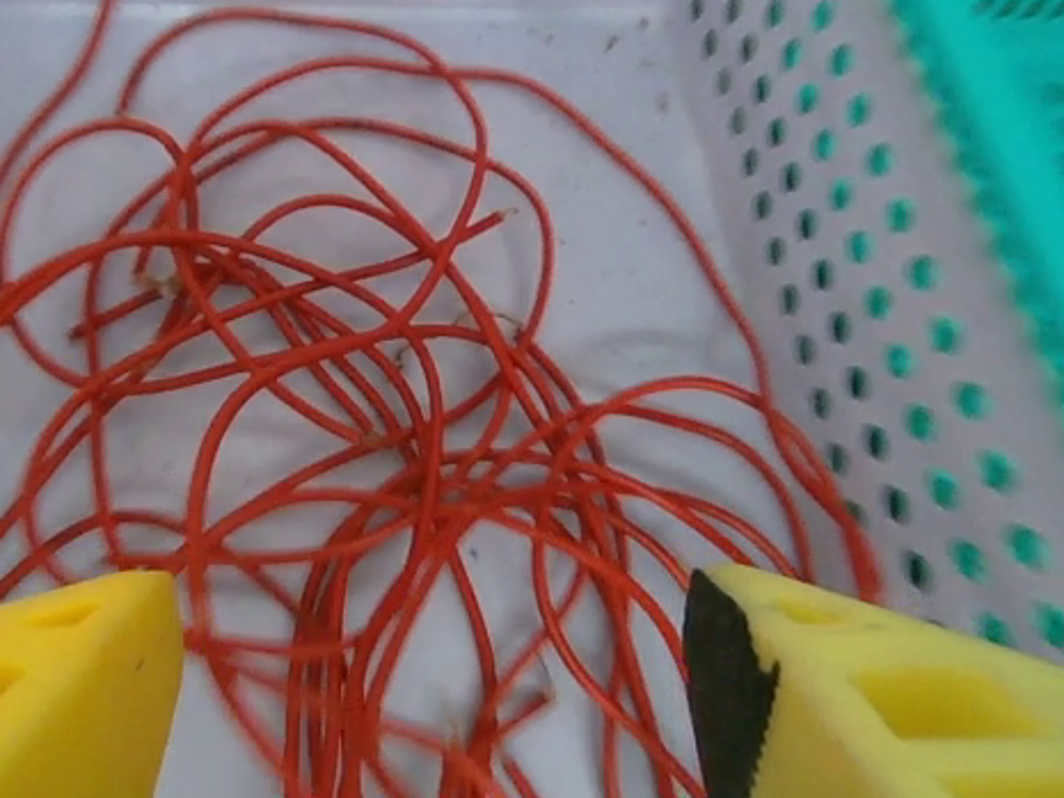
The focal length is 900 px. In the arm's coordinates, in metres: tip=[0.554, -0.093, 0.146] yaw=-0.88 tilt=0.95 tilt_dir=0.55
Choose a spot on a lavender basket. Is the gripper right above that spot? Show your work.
Lavender basket: pixel (788, 259)
Going straight down, the gripper lands at: (329, 688)
Offset right in the image ≈ 0.118 m
Offset up in the image ≈ 0.107 m
Image right, in the arm's axes = (cos(yaw), sin(yaw)) = (cos(-0.88), sin(-0.88)) = (0.637, -0.771)
Image up, in the arm's axes = (-sin(yaw), cos(yaw)) = (0.771, 0.637)
Move = offset right × image right + offset up × image up = 0.118 × (0.637, -0.771) + 0.107 × (0.771, 0.637) = (0.158, -0.023) m
Target = tip + move = (0.554, -0.093) + (0.158, -0.023) = (0.712, -0.116) m
Length of the move = √(0.158² + (-0.023)²) = 0.160 m
Lined up (within 0.02 m)? 0.160 ≥ 0.02, so no
